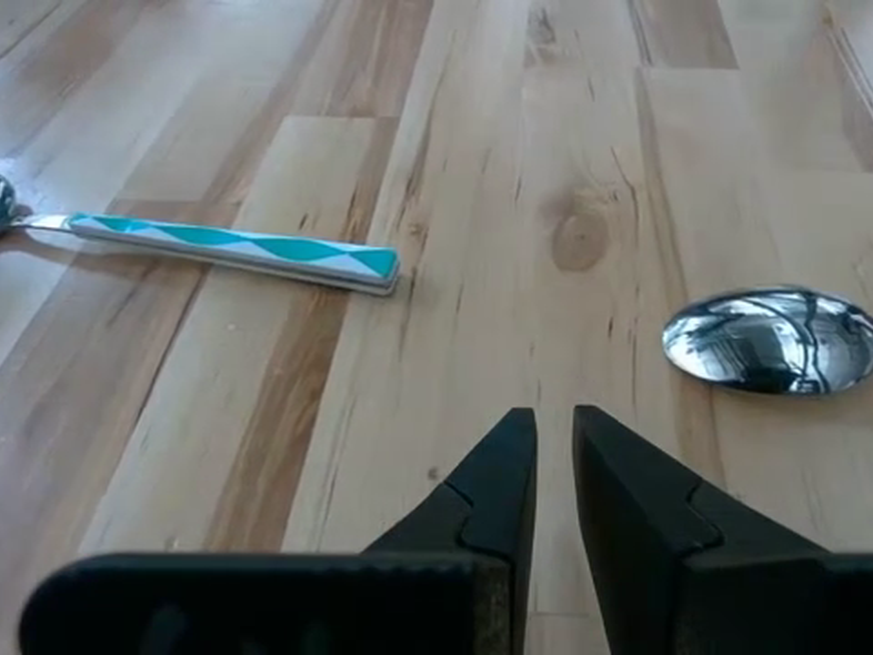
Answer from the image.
Q: When the teal spoon at <220, 253> and the purple spoon at <828, 346> are slid together sideways, which edge of the teal spoon at <220, 253> makes contact, left or right?
A: right
Q: A bar sliding in from the right side of the image would reach which one last, the teal spoon at <220, 253> or the purple spoon at <828, 346>?
A: the teal spoon
